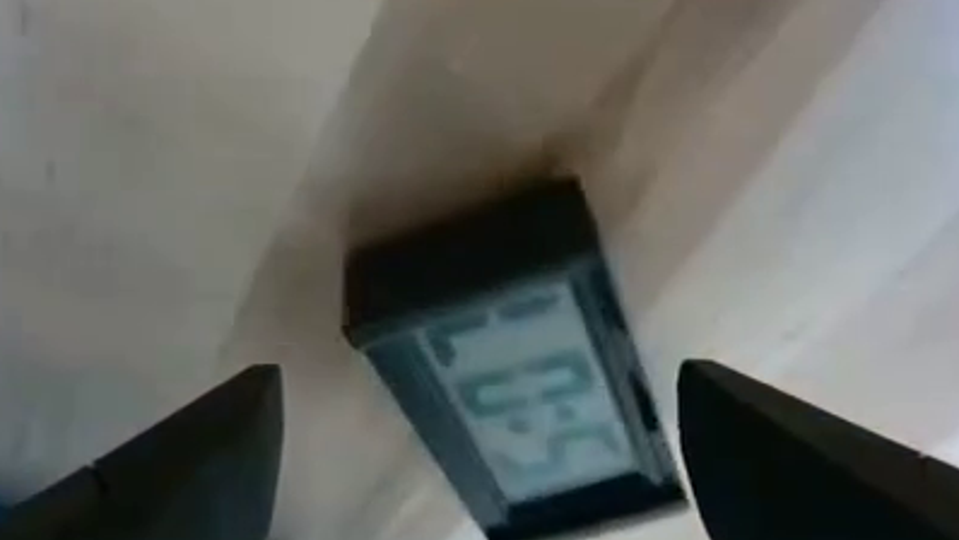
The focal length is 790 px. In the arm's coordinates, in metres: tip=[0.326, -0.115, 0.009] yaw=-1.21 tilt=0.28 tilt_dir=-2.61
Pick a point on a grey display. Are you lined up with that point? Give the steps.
Grey display: at (514, 398)
Spot straight below the gripper: (493, 378)
Gap right in the image ≈ 0.003 m
Gap up in the image ≈ -0.006 m
Image right, in the arm's axes = (cos(yaw), sin(yaw)) = (cos(-1.21), sin(-1.21)) = (0.353, -0.936)
Image up, in the arm's axes = (-sin(yaw), cos(yaw)) = (0.936, 0.353)
Move = gap right · image right + gap up · image up = 0.003 · (0.353, -0.936) + (-0.006) · (0.936, 0.353) = (-0.005, -0.005) m
Target = tip + move = (0.326, -0.115) + (-0.005, -0.005) = (0.321, -0.120) m
Length of the move = √((-0.005)² + (-0.005)²) = 0.007 m
Lined up (within 0.02 m)? 0.007 < 0.02, so yes
